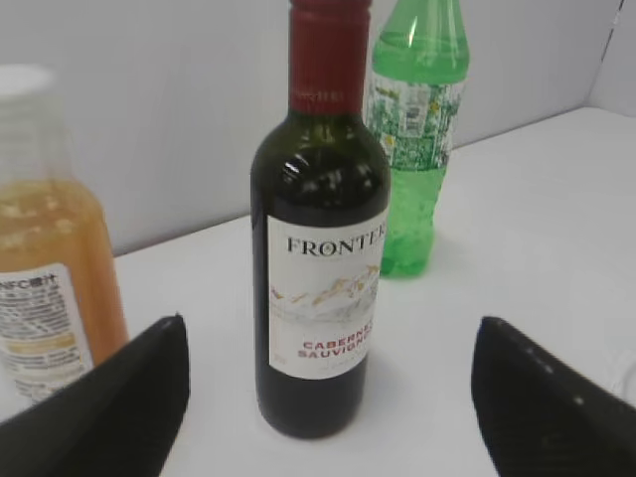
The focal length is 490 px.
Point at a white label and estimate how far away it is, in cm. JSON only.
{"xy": [323, 268], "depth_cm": 19.4}
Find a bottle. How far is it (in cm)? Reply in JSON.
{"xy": [321, 174], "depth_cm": 18.0}
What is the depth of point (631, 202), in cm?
45.8
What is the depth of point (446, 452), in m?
0.228
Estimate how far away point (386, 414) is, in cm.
24.6
